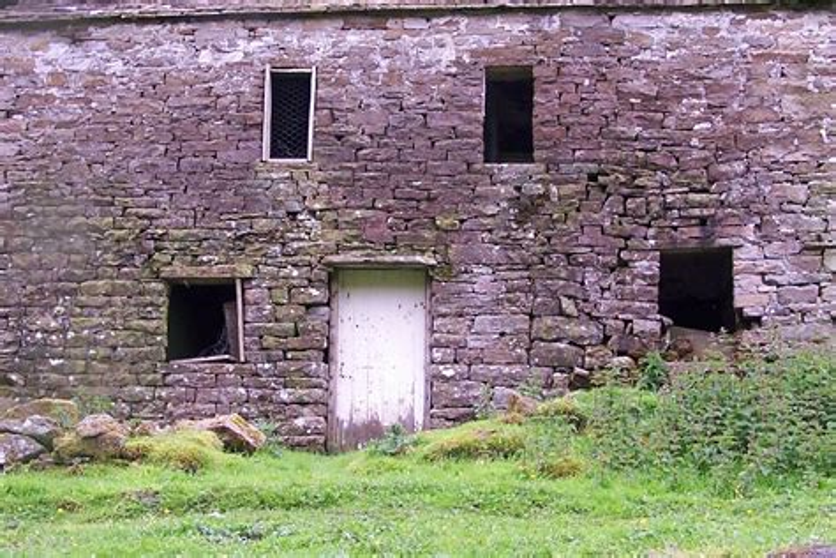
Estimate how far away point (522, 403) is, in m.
9.781
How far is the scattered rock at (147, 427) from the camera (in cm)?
991.4
